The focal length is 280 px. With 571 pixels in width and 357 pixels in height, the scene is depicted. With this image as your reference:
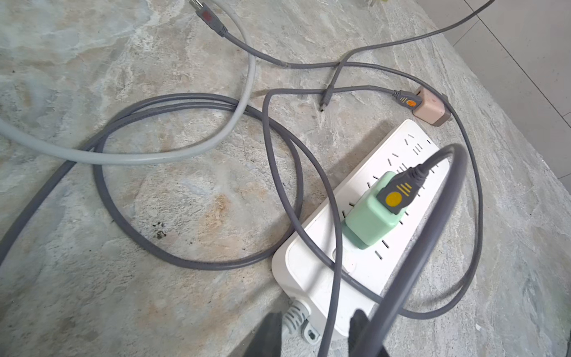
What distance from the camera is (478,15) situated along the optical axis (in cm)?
49.2

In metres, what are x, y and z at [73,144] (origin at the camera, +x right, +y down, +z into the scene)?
(-0.137, -0.022, 0.196)

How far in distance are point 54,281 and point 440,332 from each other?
27.9 cm

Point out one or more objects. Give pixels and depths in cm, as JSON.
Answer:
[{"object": "green charger", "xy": [368, 216], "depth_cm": 17.8}, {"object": "power strip", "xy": [304, 268], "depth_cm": 18.4}]

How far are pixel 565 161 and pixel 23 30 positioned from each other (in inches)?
30.32

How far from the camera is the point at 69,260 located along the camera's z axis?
0.172 metres

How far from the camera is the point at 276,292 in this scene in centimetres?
20.1

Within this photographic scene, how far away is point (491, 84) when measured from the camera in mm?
514

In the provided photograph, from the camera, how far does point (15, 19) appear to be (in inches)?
8.53

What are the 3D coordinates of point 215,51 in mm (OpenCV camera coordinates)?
(-66, -116, 271)

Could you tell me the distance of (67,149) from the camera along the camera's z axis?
0.189 metres

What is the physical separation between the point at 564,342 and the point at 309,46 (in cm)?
43.6

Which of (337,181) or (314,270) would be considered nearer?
(314,270)

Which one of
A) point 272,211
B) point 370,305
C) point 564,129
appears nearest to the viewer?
point 370,305

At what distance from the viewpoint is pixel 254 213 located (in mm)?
219

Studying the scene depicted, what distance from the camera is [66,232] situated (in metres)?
0.176

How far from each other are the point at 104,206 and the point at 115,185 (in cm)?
1.4

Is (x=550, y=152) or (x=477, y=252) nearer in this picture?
(x=477, y=252)
